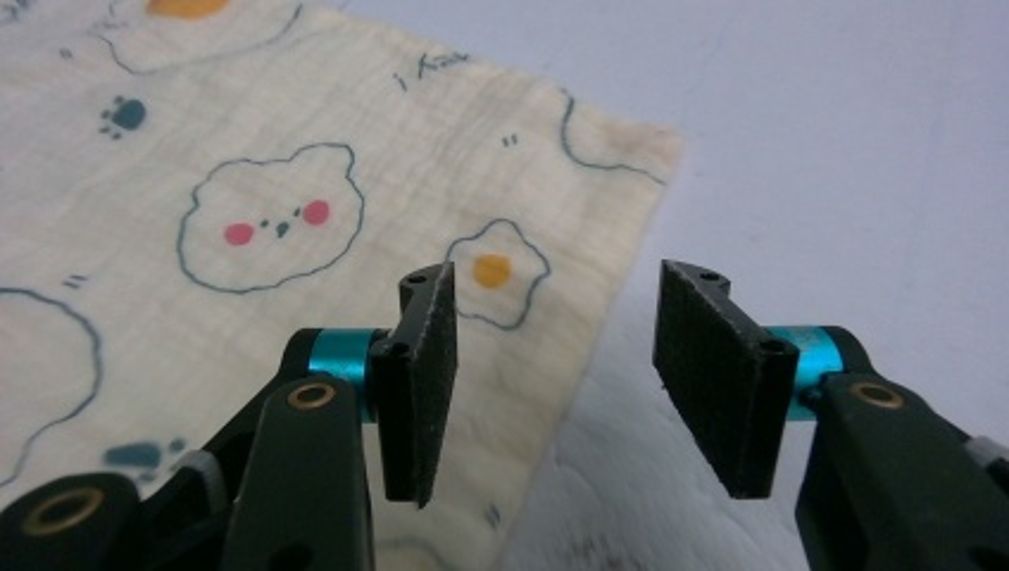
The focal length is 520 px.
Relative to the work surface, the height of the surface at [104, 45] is 0 centimeters.
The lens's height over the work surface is 12 centimeters.
